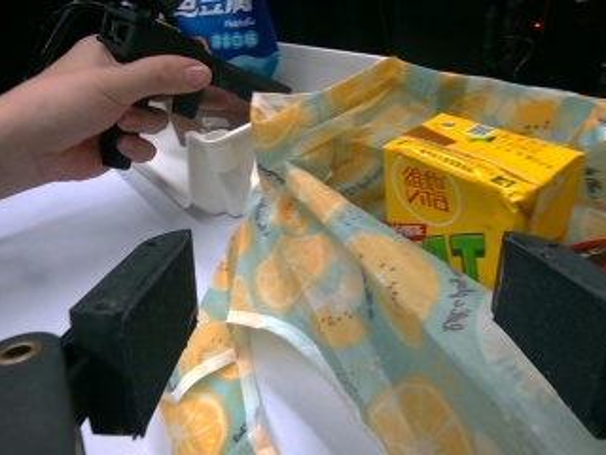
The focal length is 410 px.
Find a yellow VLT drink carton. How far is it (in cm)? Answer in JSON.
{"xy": [480, 181], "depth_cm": 14.3}
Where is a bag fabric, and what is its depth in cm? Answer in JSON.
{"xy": [326, 281], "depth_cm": 19.5}
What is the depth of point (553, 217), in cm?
15.1
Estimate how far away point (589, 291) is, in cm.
6.9
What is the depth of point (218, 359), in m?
0.218
